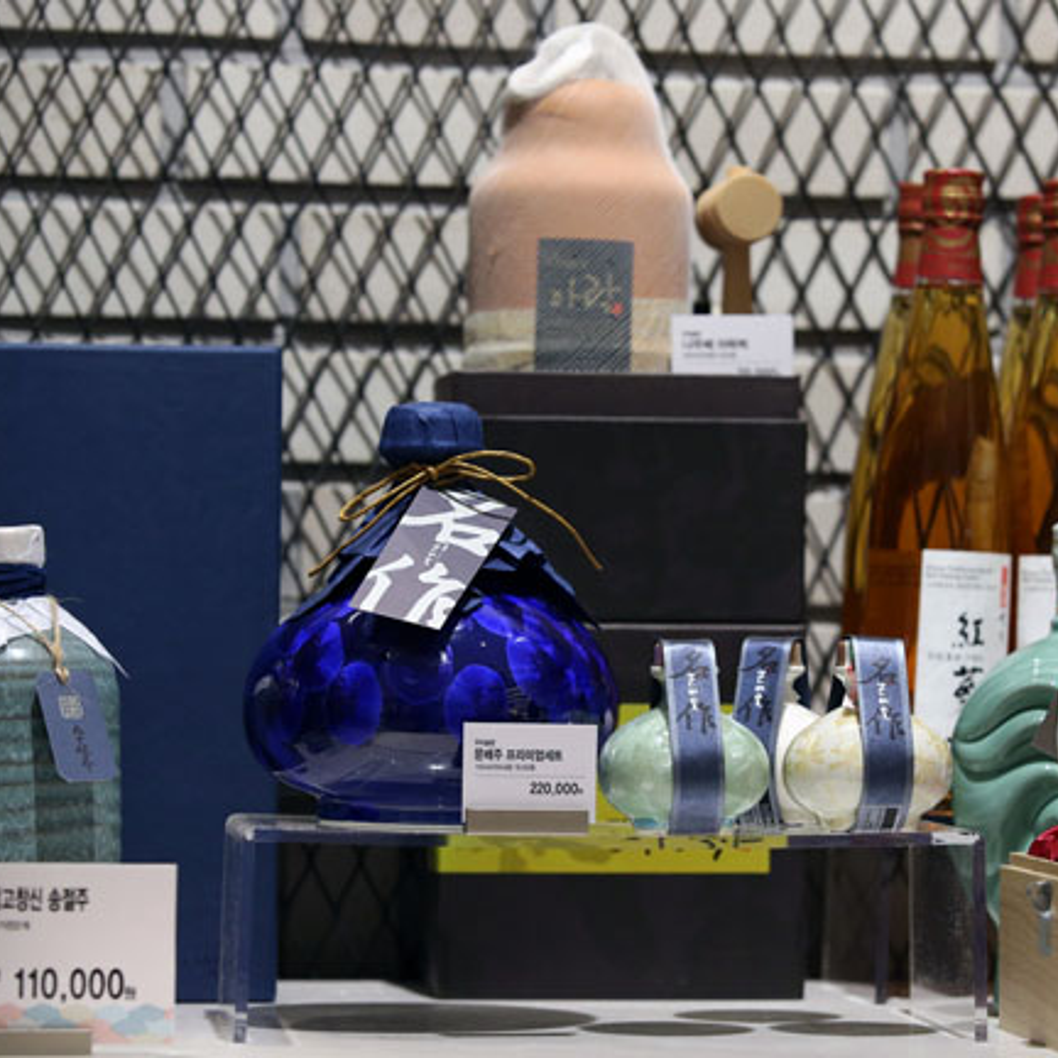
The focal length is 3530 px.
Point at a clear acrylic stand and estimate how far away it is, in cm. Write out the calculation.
Pixel: (924, 865)
Edges: (226, 880), (983, 924)
Size in pixels = √((983 − 226)² + (924 − 880)²) = 758 px
True size ≈ 31.2 cm
Depth = focal length × true size ÷ size in pixels = 3530 × 31.2 ÷ 758 = 145.3 cm
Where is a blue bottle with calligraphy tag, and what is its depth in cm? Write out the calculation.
Pixel: (422, 635)
Edges: (339, 821), (510, 454)
Size in pixels = √((510 − 339)² + (821 − 454)²) = 405 px
True size ≈ 16.0 cm
Depth = focal length × true size ÷ size in pixels = 3530 × 16.0 ÷ 405 = 139.5 cm
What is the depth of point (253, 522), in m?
1.546
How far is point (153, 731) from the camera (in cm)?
154.0
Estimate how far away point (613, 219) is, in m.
1.579
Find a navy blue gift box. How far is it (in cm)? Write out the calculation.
Pixel: (126, 559)
Edges: (37, 348), (273, 990)
Size in pixels = √((273 − 37)² + (990 − 348)²) = 684 px
True size ≈ 29.8 cm
Depth = focal length × true size ÷ size in pixels = 3530 × 29.8 ÷ 684 = 153.8 cm
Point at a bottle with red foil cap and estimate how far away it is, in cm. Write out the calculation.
Pixel: (944, 473)
Edges: (939, 733), (949, 170)
Size in pixels = √((949 − 939)² + (733 − 170)²) = 563 px
True size ≈ 26.2 cm
Depth = focal length × true size ÷ size in pixels = 3530 × 26.2 ÷ 563 = 164.3 cm
